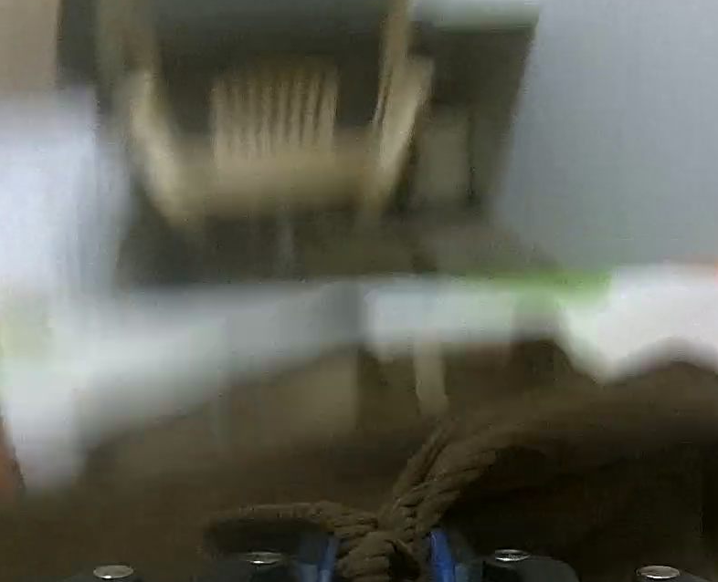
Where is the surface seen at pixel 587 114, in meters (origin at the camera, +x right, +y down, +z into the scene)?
(0.487, -0.388, 1.372)

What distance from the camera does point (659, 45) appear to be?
1076 mm

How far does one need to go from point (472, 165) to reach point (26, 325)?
66.04 inches

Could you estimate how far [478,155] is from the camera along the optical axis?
1.976 metres

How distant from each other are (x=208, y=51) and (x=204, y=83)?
5.1cm

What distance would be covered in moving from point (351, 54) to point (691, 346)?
0.814 metres

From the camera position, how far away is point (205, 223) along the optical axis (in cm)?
103.8

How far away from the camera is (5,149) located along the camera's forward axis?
42.47 inches

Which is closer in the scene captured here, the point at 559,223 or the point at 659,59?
the point at 659,59

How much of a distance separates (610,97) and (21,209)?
3.586 ft

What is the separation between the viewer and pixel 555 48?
4.693 feet

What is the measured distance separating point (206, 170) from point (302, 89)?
0.638 feet

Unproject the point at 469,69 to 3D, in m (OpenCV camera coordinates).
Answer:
(0.319, -0.653, 1.900)

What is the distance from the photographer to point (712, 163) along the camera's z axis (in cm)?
101.5

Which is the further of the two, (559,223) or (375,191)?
(559,223)

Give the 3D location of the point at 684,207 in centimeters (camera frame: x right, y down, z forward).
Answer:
(57.9, -16.0, 111.1)

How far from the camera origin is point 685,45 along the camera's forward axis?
101.0 cm

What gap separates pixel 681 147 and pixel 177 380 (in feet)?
3.426

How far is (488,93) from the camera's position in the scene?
1833 mm

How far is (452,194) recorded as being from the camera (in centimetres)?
196.7
